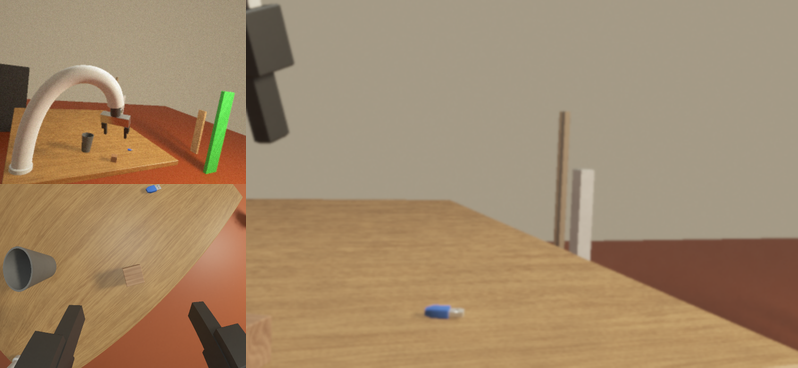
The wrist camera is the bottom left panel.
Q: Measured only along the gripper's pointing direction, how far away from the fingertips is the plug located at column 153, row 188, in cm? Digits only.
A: 19.5
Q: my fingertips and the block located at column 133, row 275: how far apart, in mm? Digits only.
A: 116
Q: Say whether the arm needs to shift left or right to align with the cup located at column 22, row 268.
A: left
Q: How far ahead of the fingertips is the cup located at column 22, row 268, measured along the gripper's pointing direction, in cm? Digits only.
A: 9.5
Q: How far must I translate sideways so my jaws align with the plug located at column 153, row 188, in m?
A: 0.046 to the right
